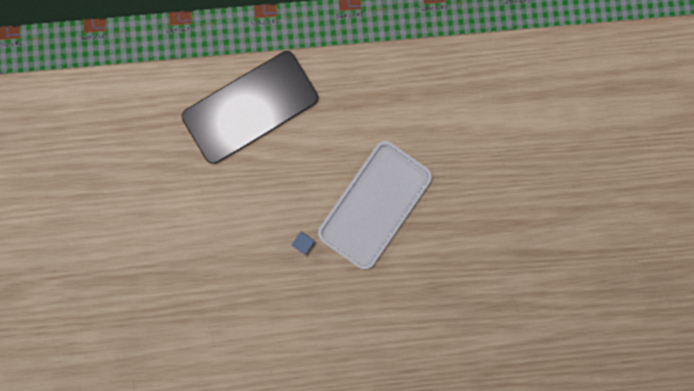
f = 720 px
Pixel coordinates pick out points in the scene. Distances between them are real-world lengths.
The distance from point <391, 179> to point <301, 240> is 134mm.
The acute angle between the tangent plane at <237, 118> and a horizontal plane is 0°.
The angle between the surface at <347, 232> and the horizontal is 0°.
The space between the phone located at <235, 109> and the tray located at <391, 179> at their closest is 91mm.
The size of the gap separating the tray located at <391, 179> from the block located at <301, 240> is 7mm.
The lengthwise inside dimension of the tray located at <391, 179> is 139mm.
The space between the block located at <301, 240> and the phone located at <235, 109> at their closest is 123mm.
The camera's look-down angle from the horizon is 88°.
